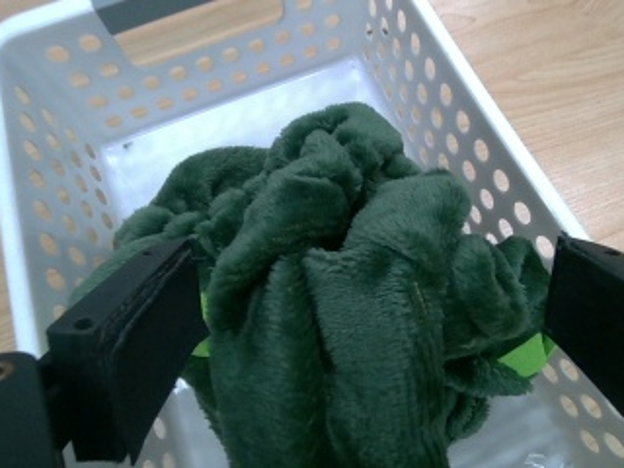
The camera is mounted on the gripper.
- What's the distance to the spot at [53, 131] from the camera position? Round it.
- Its depth is about 8 in.
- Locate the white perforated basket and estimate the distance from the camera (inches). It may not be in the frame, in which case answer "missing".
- [461, 88], 6 in
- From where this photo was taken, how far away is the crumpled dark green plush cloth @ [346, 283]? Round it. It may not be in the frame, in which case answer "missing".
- I'd say 4 in.
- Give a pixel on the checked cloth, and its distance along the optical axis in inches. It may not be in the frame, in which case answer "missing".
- missing
